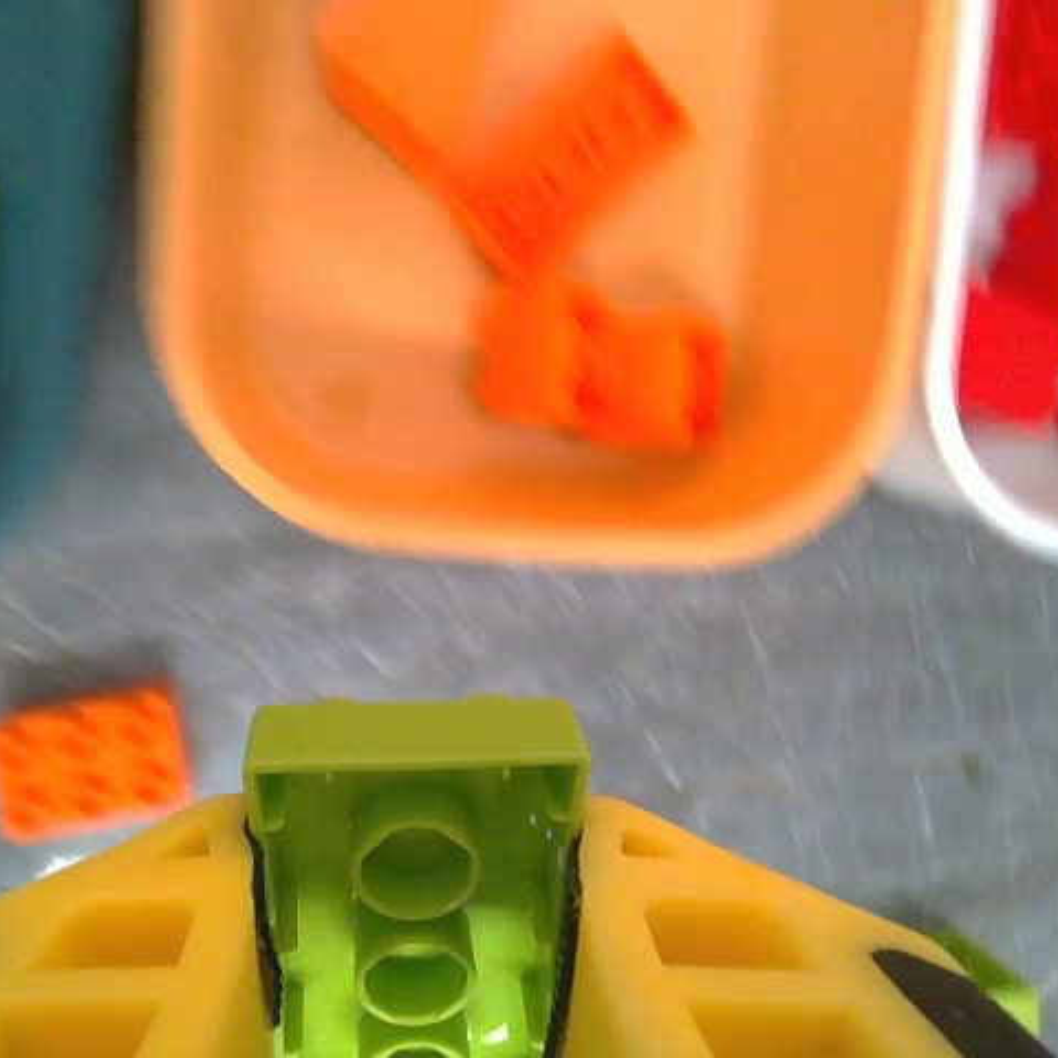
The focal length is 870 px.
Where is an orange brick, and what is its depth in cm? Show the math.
Position in the image: (93, 761)
Opposite edges: (72, 701), (97, 827)
Apparent span = √((97 - 72)² + (827 - 701)²) = 128 px
Physical span ≈ 3.4 cm
Depth = focal length · physical span / apparent span = 870 · 3.4 / 128 = 23.1 cm
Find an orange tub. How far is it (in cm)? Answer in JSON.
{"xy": [314, 285], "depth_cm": 23.4}
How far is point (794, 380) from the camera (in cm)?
21.9
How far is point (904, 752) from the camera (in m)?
0.27
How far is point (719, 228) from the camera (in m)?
0.24
